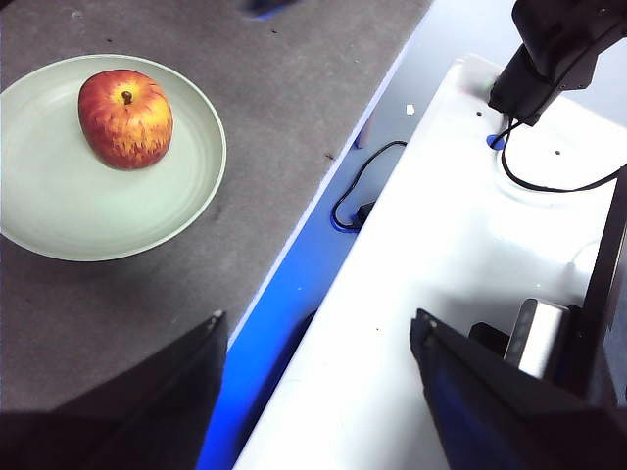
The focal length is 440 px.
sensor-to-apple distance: 0.344 metres
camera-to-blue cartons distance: Not found
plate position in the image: <186, 186>
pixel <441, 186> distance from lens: 0.428 metres
